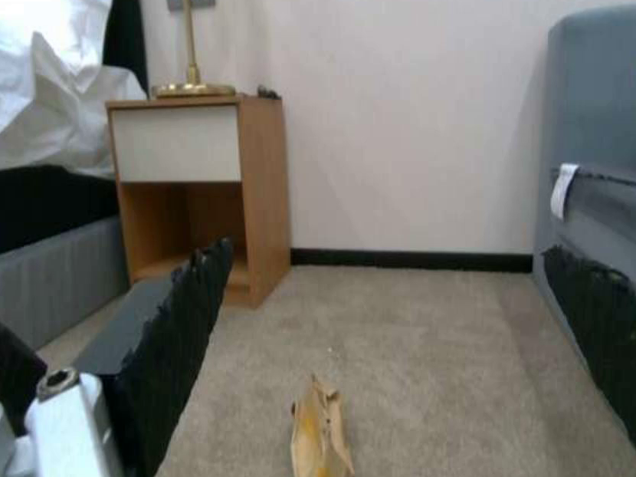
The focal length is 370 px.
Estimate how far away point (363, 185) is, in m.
1.28
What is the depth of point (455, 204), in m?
1.24
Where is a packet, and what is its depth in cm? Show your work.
Pixel: (322, 441)
Endpoints: (290, 439), (345, 432)
Size in the image = √((345 - 290)² + (439 - 432)²) = 55 px
Real size ≈ 8.9 cm
Distance = focal length · real size / size in the image = 370 · 8.9 / 55 = 59.9 cm
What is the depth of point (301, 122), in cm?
127.5
